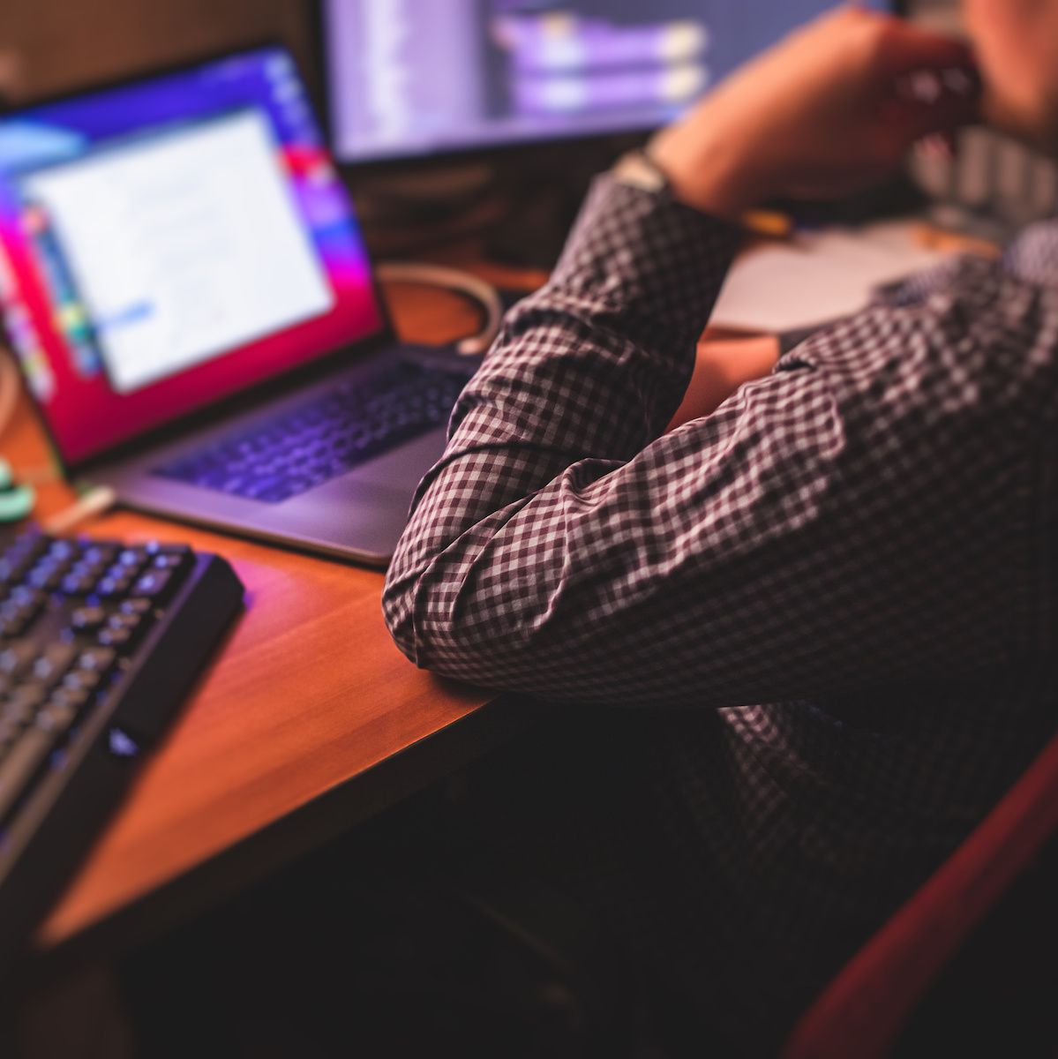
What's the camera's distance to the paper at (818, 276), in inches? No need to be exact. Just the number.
51
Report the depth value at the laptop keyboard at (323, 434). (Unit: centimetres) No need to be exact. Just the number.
106
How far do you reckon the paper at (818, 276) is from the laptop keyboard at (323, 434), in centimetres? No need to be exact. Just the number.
47
